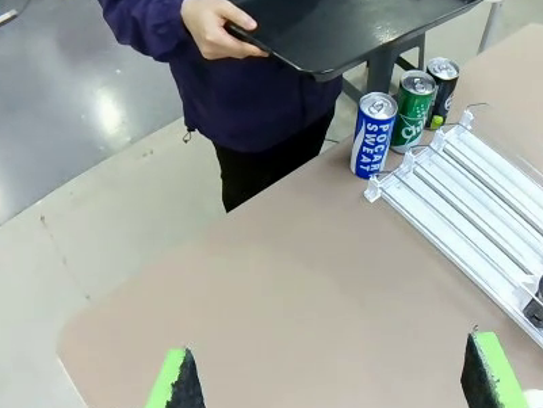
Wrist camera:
depth of the point at column 190, row 191
Reply in plain English.
=> Around 1804 millimeters.
The point at column 293, row 119 and the point at column 110, row 68: which is further from the camera? Reply in plain English.
=> The point at column 110, row 68, it's more distant.
Need depth of the point at column 490, row 252 from the camera. Reply in plain English.
=> That's 645 millimeters.
How much is the distance from the point at column 110, row 68 to the point at column 141, row 320? Reply in plain English.
=> Approximately 1908 millimeters.
the depth at the point at column 169, row 292? Reply in plain English.
=> Maybe 634 millimeters.
Estimate how far from the lens the point at column 141, row 320 is. Reply in plain English.
=> About 611 millimeters from the camera.
What's the length of the vector from the point at column 190, row 191 to the point at column 293, row 119? Reply in plain English.
=> I'd say 946 millimeters.
How far would I have to move to get from the point at column 169, row 292 to the point at column 531, row 373 in a straight line? Reply in plain English.
=> Close to 489 millimeters.
